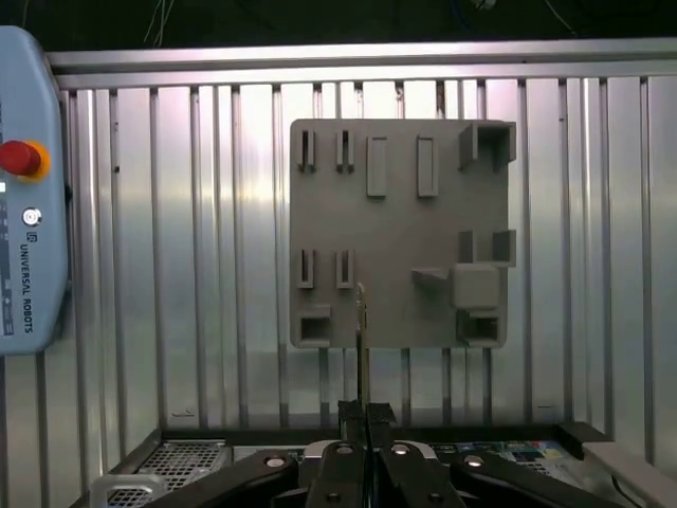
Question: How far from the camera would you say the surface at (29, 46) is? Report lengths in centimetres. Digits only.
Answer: 37.2

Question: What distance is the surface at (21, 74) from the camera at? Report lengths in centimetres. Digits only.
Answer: 37.2

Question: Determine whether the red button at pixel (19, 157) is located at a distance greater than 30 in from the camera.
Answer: no

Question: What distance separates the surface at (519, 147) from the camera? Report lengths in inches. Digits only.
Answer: 16.0

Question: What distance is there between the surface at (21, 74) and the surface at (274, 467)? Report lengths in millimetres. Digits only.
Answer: 436

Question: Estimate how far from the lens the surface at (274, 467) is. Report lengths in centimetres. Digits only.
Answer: 10.5

